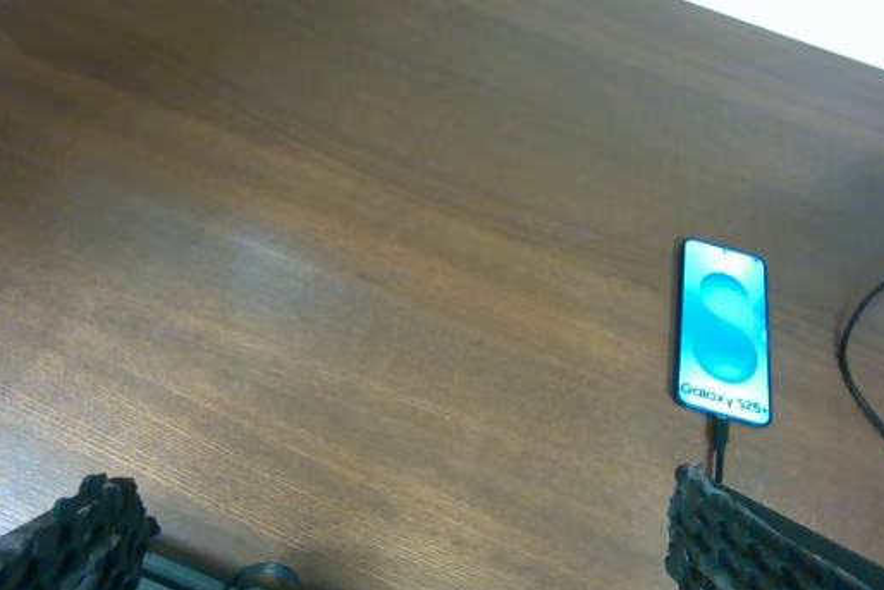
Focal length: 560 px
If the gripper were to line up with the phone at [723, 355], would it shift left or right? The answer is right.
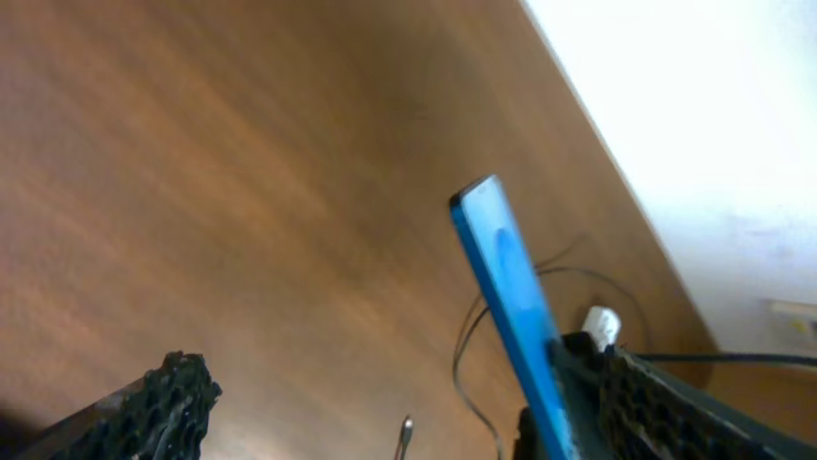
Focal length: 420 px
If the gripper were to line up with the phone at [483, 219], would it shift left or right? The answer is right.
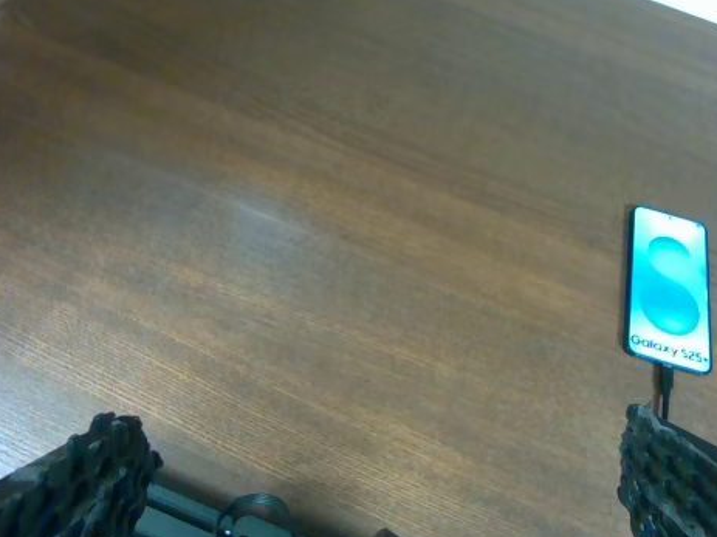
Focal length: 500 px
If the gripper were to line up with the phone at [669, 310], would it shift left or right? The answer is right.
